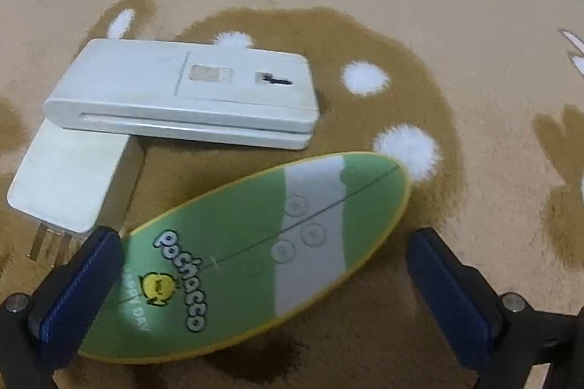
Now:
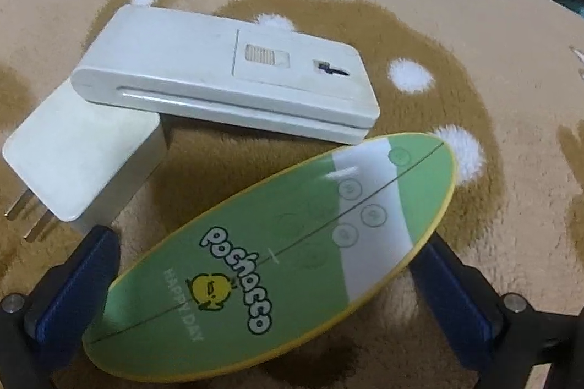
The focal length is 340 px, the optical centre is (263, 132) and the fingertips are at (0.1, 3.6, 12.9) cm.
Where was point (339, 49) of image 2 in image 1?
[287, 59]
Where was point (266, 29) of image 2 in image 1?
[218, 48]
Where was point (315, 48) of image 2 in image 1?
[261, 61]
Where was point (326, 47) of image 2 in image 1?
[273, 59]
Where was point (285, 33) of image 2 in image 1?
[236, 50]
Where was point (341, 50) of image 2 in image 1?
[288, 60]
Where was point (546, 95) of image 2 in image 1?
[523, 83]
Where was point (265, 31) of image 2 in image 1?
[216, 49]
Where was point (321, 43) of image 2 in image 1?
[268, 56]
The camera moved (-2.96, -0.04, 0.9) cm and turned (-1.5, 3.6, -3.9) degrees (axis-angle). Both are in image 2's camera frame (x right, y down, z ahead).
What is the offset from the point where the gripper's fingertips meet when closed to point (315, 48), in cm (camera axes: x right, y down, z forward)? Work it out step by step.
In image 1: (261, 61)
Lens distortion: small
Without the rotation = (261, 61) rotated by (1.5, -3.6, 3.9) degrees = (245, 51)
Shift in x = 245 - 315 = -70 px
Pixels from centre = 245 - 263 = -18 px
Depth = (focal length * move right - pixels from centre * move ahead) / shift = (340 * (-2.96) - (-18) * 0.9) / (-70) = (-1006.4 - (-16.2)) / (-70) = -990.2 / (-70) = 14.1 cm
Right of the camera = (x - centre x) * depth / focal length = (315 - 263) * 14.1 / 340 = 2.2 cm
Down from the camera = (y - centre y) * depth / focal length = (48 - 132) * 14.1 / 340 = -3.5 cm
Offset = (right, down, depth) - fingertips = (2.2, -3.5, 14.1) - (0.1, 3.6, 12.9) = (2.1, -7.1, 1.2) cm
If I closed now, would that point be between the fingertips? no
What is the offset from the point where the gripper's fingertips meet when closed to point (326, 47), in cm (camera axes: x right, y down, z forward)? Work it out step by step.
In image 1: (273, 59)
Lens distortion: small
Without the rotation = (273, 59) rotated by (1.5, -3.6, 3.9) degrees = (257, 50)
Shift in x = 257 - 326 = -69 px
Pixels from centre = 257 - 263 = -6 px
Depth = (focal length * move right - pixels from centre * move ahead) / shift = (340 * (-2.96) - (-6) * 0.9) / (-69) = (-1006.4 - (-5.4)) / (-69) = -1001 / (-69) = 14.5 cm
Right of the camera = (x - centre x) * depth / focal length = (326 - 263) * 14.5 / 340 = 2.7 cm
Down from the camera = (y - centre y) * depth / focal length = (47 - 132) * 14.5 / 340 = -3.6 cm
Offset = (right, down, depth) - fingertips = (2.7, -3.6, 14.5) - (0.1, 3.6, 12.9) = (2.6, -7.2, 1.6) cm
If I closed now, would that point be between the fingertips? no
